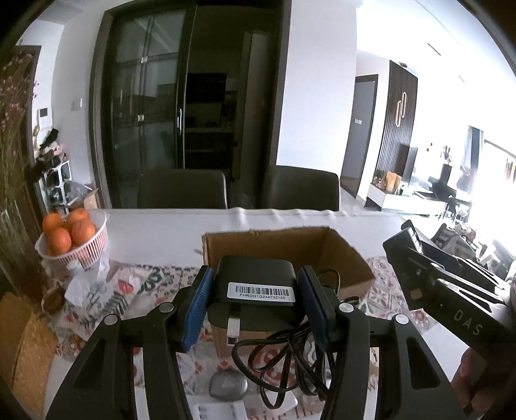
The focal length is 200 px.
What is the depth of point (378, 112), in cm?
219.2
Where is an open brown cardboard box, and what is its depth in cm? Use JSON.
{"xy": [341, 255], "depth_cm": 32.3}
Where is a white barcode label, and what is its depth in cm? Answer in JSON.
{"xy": [256, 288], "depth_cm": 10.1}
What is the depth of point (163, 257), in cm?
46.1
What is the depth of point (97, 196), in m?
1.356
